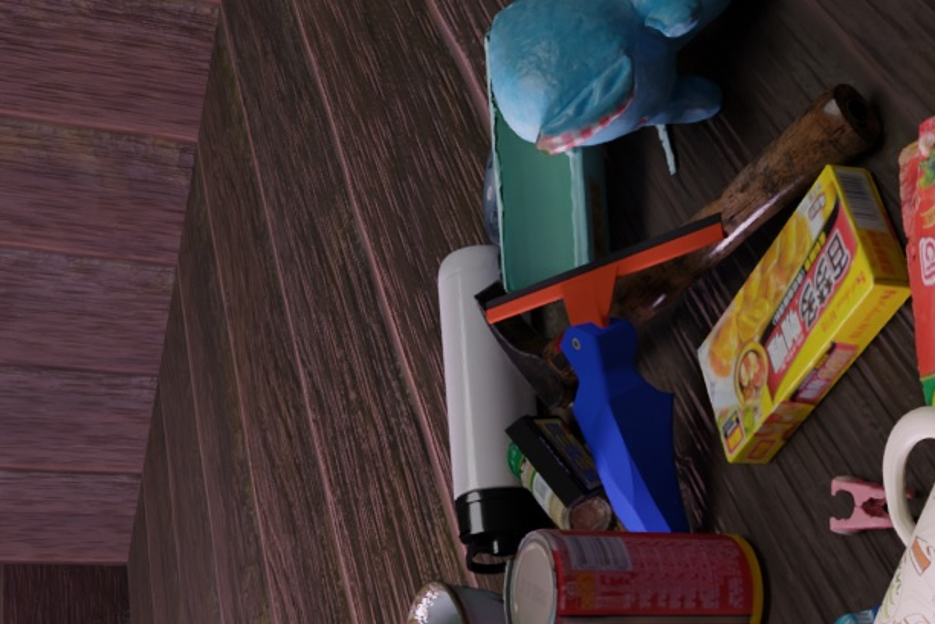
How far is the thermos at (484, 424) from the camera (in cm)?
105.1
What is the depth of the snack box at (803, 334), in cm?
70.3
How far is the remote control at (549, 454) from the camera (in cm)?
83.0
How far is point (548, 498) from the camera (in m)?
0.923
